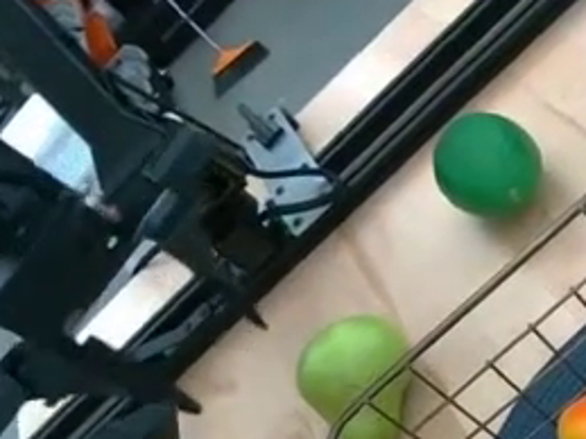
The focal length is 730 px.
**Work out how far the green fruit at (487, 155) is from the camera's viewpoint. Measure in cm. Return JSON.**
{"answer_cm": 46.5}

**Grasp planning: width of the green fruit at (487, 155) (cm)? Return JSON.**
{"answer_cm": 6.8}

